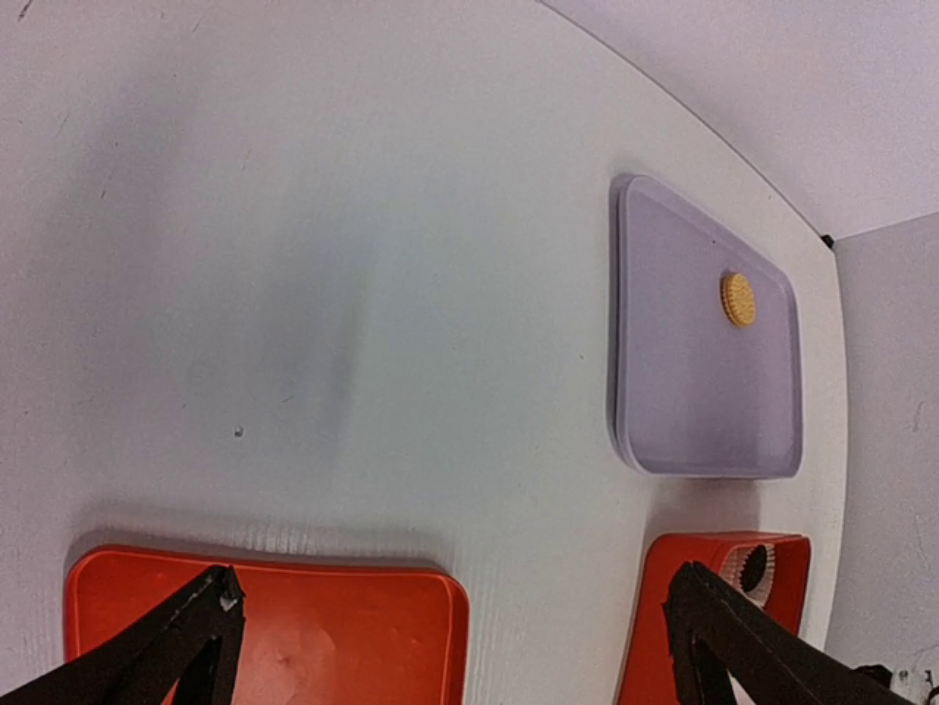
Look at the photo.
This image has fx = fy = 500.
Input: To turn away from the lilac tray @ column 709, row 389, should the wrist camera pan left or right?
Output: left
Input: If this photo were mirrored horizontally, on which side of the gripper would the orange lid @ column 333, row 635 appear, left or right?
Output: right
